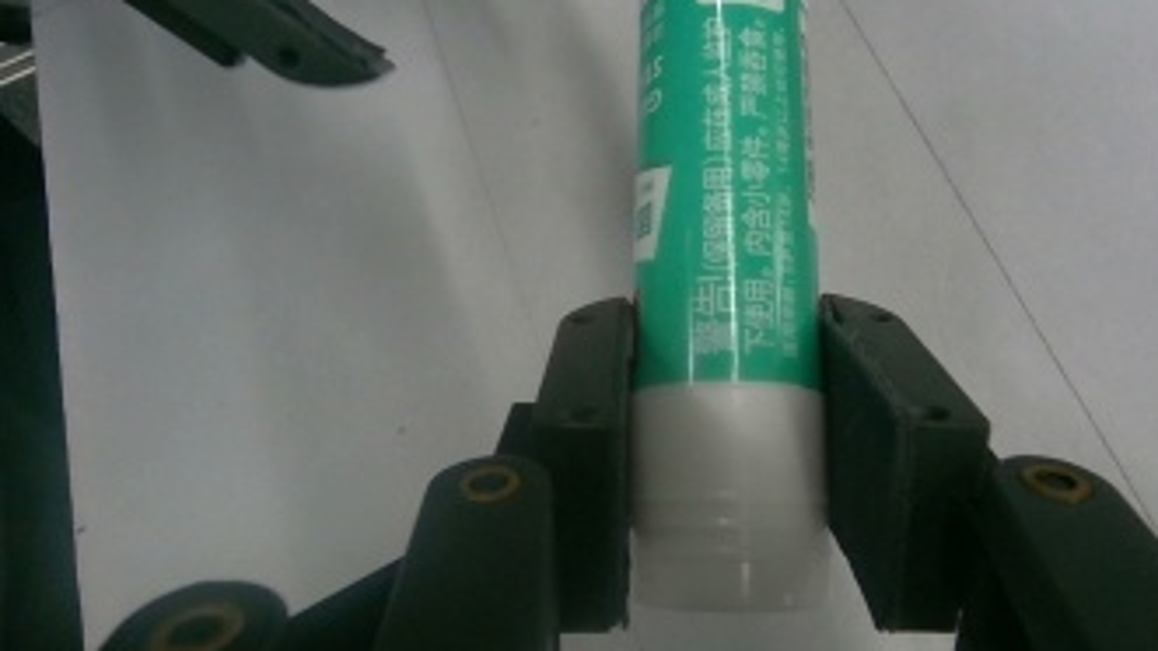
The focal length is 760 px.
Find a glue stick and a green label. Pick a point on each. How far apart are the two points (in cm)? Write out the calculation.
Glue stick: pixel (725, 400), depth: about 7.7 cm
Green label: pixel (722, 218), depth: about 7.9 cm
Difference across the image: about 1.9 cm
Depth difference = 7.9 - 7.7 = 0.2 cm
Distance = sqrt(difference across the image^2 + depth difference^2) = sqrt(1.9^2 + 0.2^2) = 1.9 cm
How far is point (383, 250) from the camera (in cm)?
16.9
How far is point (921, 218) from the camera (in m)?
0.153
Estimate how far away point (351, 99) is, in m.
0.183
